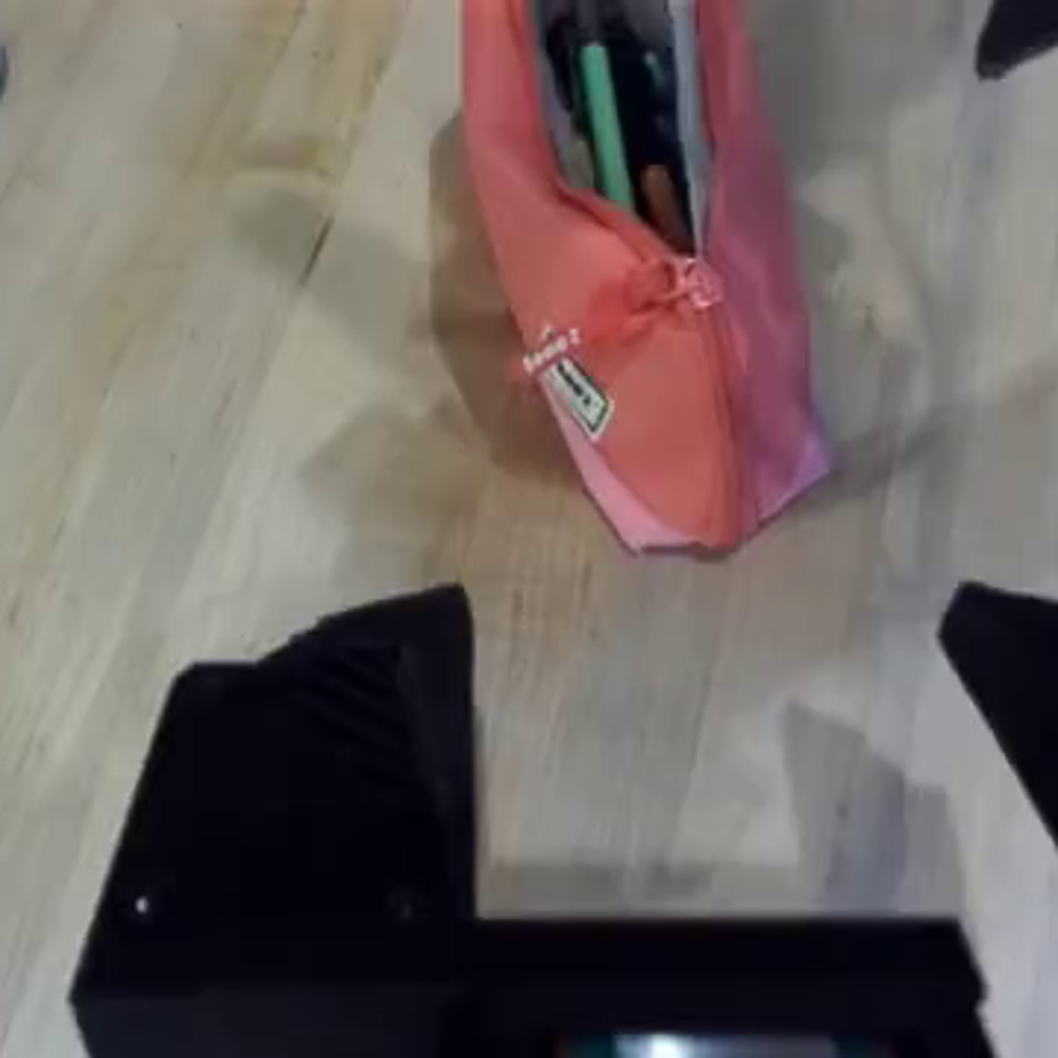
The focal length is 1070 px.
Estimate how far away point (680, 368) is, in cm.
30.8
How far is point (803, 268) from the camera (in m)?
0.405
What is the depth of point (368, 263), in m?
0.418
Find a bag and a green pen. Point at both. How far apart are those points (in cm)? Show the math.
Bag: at (662, 327), depth ~ 30.3 cm
Green pen: at (598, 63), depth ~ 38.3 cm
Gap across the image ~ 11.1 cm
Depth gap = 38.3 - 30.3 = 8.0 cm
Total distance = sqrt(gap across the image**2 + depth gap**2) = sqrt(11.1**2 + 8.0**2) = 13.7 cm
